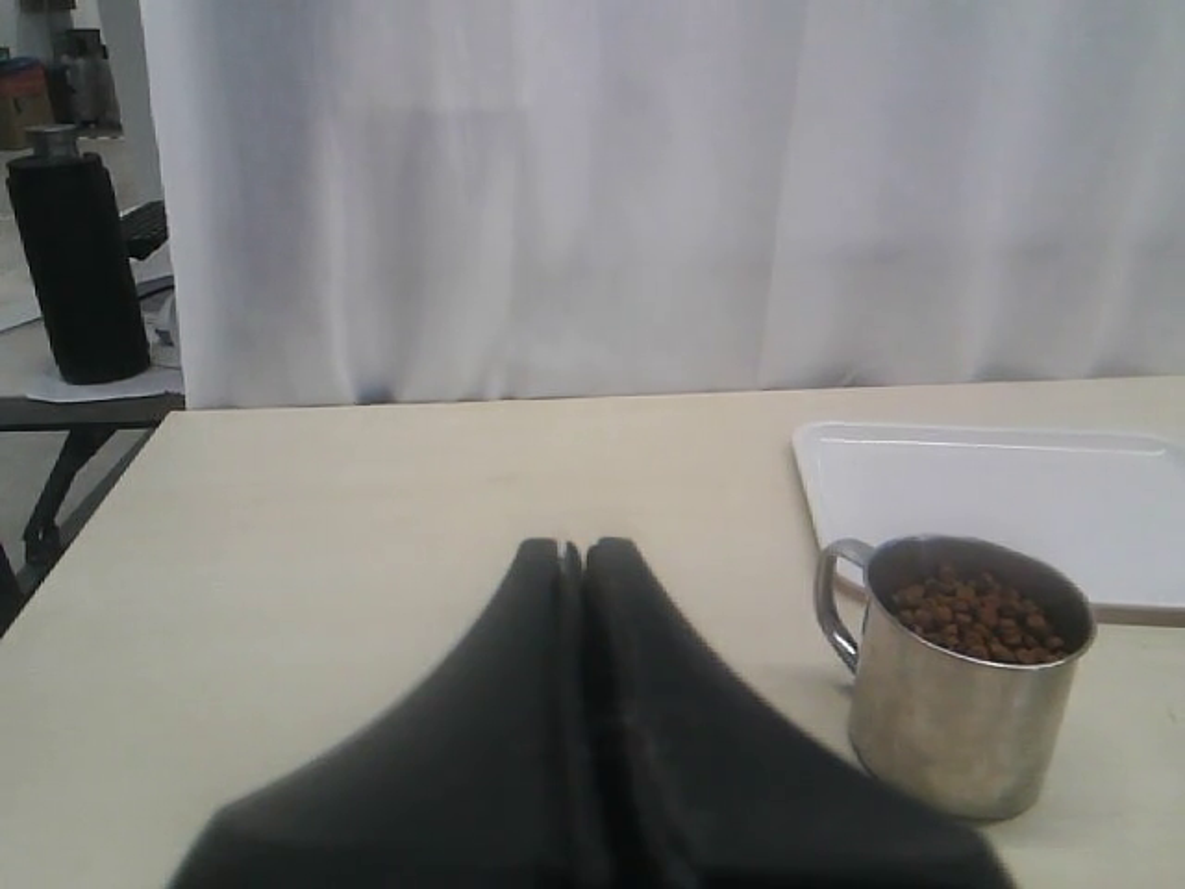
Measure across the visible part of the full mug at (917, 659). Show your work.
Physical size ≈ 10.0 cm
Endpoints: (823, 627), (1064, 711)
Size in the image = √((1064 − 823)² + (711 − 627)²) = 255 px
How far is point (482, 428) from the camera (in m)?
0.659
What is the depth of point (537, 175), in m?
0.631
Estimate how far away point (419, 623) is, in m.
0.458
